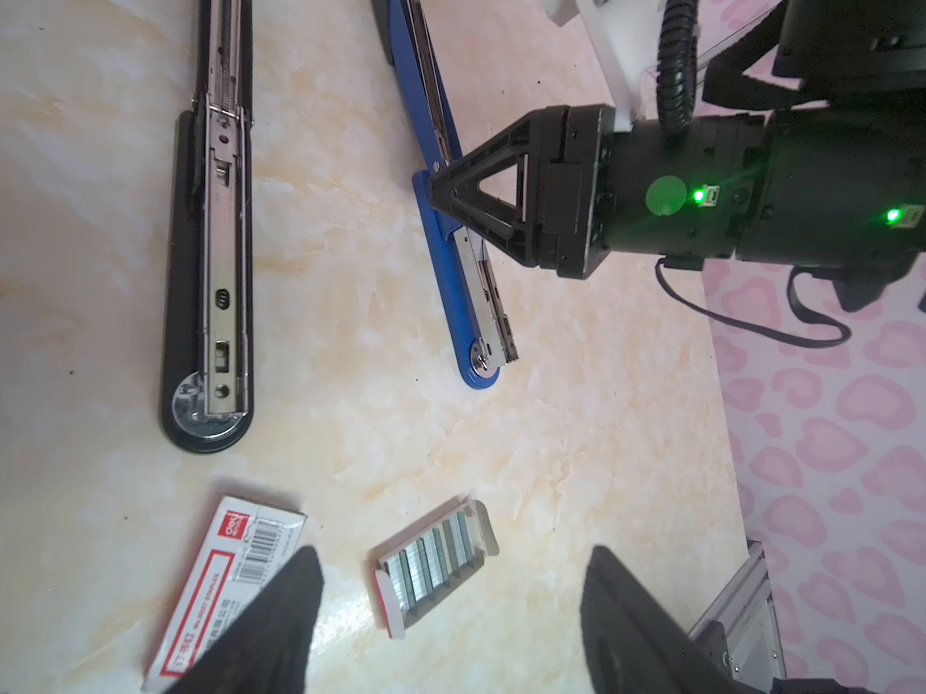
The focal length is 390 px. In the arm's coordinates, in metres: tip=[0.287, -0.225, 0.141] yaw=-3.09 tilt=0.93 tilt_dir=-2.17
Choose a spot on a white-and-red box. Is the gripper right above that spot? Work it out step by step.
White-and-red box: at (250, 541)
Going straight down, the gripper lands at: (285, 507)
Gap right in the image ~ -0.014 m
Gap up in the image ~ -0.012 m
Image right, in the arm's axes = (cos(yaw), sin(yaw)) = (cos(-3.09), sin(-3.09)) = (-0.999, -0.052)
Image up, in the arm's axes = (-sin(yaw), cos(yaw)) = (0.052, -0.999)
Move = gap right * image right + gap up * image up = -0.014 * (-0.999, -0.052) + (-0.012) * (0.052, -0.999) = (0.013, 0.013) m
New position = tip + move = (0.287, -0.225) + (0.013, 0.013) = (0.300, -0.212) m
Distance to move = sqrt(0.013**2 + 0.013**2) = 0.018 m
Lined up (within 0.02 m)? 0.018 < 0.02, so yes
